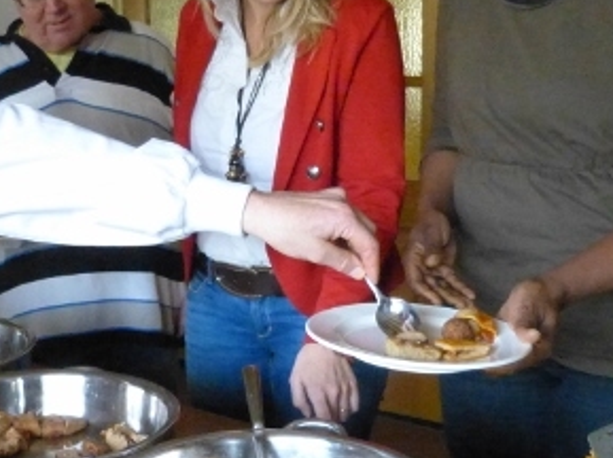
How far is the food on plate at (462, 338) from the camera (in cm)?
136.5
